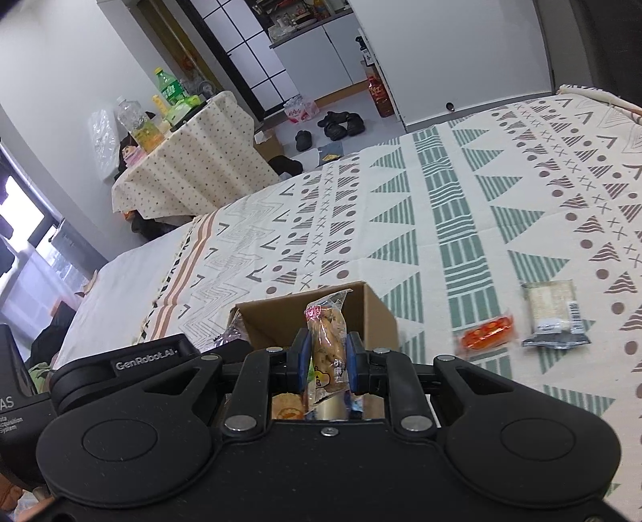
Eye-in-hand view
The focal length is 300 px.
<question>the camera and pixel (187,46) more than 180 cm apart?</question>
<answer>yep</answer>
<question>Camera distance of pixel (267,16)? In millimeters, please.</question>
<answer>It's roughly 2117 mm from the lens.</answer>
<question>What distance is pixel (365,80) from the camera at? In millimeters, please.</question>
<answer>Roughly 2231 mm.</answer>
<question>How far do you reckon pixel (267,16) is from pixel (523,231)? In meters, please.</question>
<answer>It comes to 3.091 m.</answer>
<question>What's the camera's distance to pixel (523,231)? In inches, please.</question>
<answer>Its depth is about 12.1 in.</answer>
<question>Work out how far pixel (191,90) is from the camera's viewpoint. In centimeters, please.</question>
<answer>243.2 cm, roughly.</answer>
